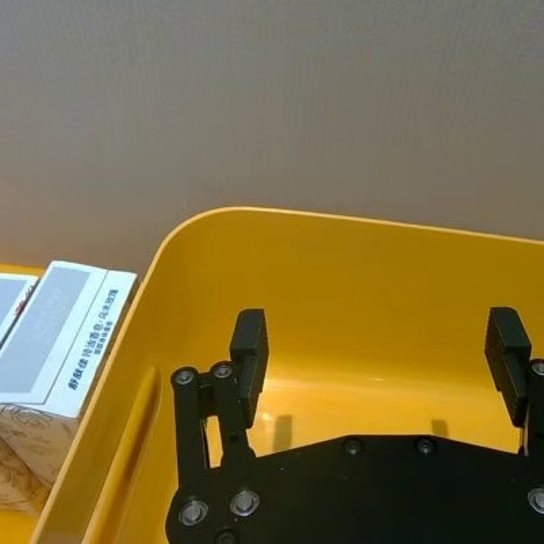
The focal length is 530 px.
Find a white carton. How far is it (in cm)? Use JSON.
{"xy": [33, 395], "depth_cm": 17.5}
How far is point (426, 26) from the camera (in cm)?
17.4
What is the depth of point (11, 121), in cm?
21.3
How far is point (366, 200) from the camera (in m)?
0.232
